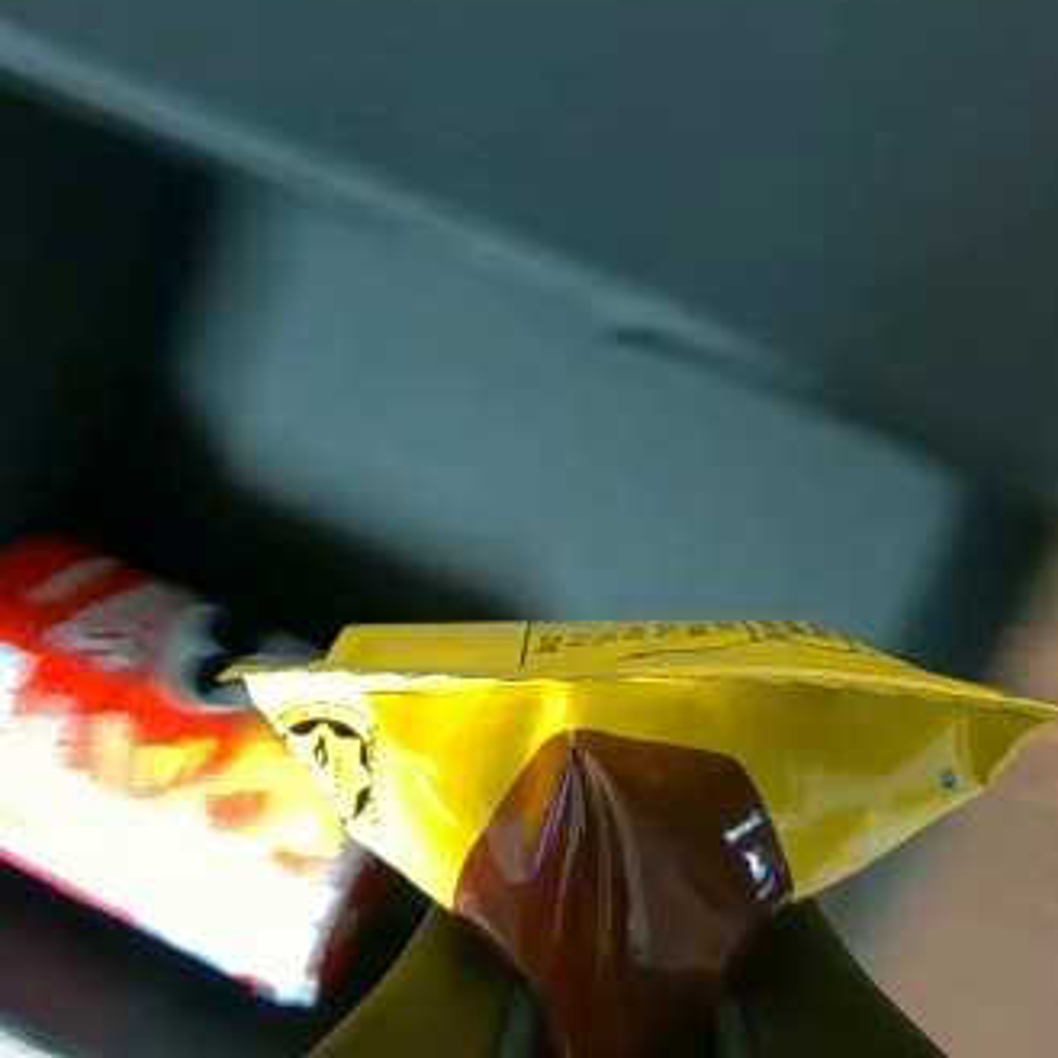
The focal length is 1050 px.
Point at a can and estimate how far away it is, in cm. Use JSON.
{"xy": [49, 734], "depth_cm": 21.2}
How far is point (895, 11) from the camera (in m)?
0.173
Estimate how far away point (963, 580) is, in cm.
24.0
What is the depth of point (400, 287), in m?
0.250
